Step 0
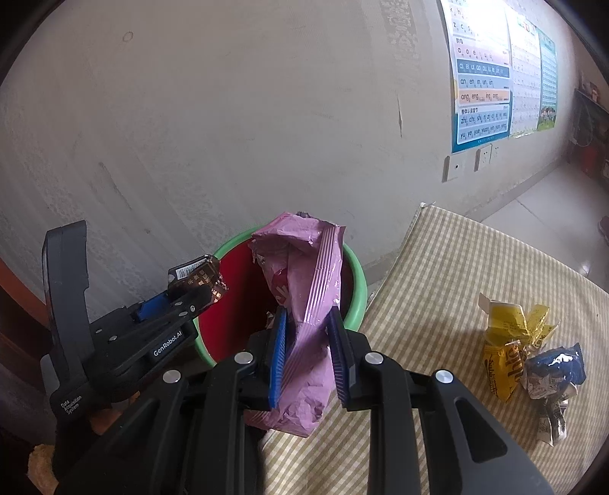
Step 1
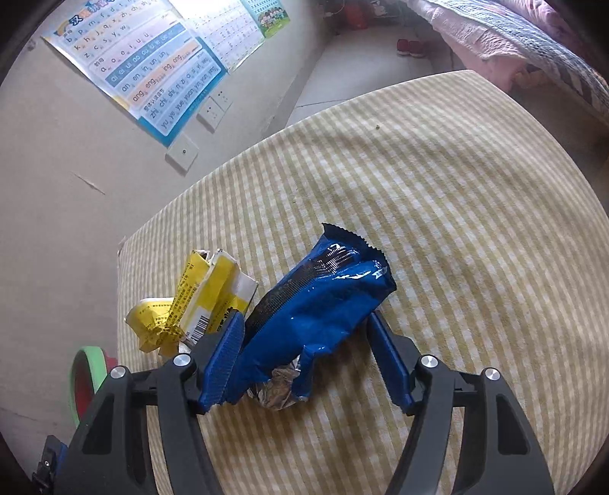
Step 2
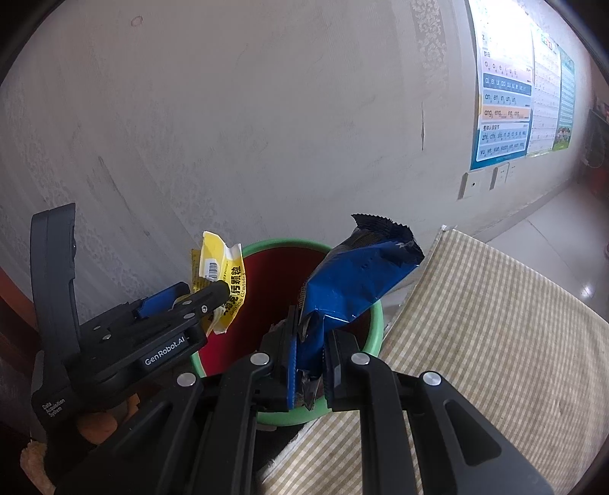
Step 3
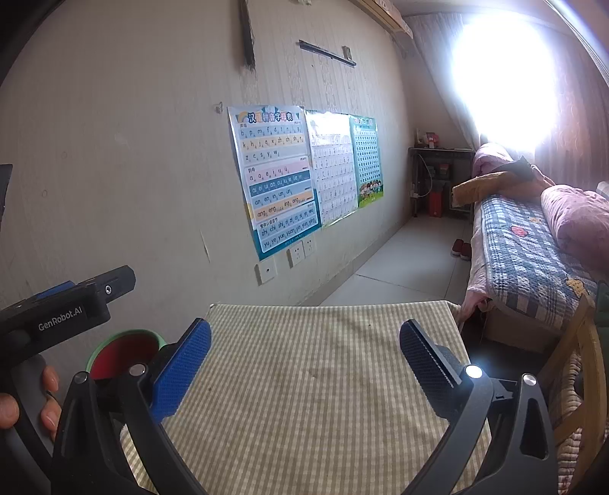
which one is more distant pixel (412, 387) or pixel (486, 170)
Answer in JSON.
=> {"estimate": "pixel (486, 170)"}
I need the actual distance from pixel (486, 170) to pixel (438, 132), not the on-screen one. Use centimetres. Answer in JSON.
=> {"estimate_cm": 88.8}
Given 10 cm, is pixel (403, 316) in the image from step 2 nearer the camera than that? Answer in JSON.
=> {"estimate": false}
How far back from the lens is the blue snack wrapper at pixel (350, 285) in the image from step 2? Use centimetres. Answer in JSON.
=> {"estimate_cm": 10.0}
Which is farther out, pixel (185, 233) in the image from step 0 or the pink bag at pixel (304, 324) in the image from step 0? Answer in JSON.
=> {"estimate": "pixel (185, 233) in the image from step 0"}
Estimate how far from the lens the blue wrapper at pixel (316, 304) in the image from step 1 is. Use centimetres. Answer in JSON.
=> {"estimate_cm": 10.8}
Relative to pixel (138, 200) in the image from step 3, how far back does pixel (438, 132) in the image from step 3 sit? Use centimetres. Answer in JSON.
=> {"estimate_cm": 152.5}
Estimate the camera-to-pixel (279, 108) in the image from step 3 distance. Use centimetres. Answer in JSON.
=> {"estimate_cm": 81.4}
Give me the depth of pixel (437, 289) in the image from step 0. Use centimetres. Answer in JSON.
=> {"estimate_cm": 25.6}
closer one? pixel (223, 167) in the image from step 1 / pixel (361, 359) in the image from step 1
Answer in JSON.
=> {"estimate": "pixel (361, 359) in the image from step 1"}
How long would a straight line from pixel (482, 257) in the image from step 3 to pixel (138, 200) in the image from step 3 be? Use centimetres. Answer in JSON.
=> {"estimate_cm": 97.2}
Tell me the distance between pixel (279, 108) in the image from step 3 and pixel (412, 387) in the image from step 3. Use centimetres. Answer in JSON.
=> {"estimate_cm": 99.5}
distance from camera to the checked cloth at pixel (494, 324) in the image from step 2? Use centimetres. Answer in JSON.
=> {"estimate_cm": 20.6}
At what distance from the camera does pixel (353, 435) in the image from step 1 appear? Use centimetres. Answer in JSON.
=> {"estimate_cm": 10.2}
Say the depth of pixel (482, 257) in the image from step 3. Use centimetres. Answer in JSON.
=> {"estimate_cm": 51.8}
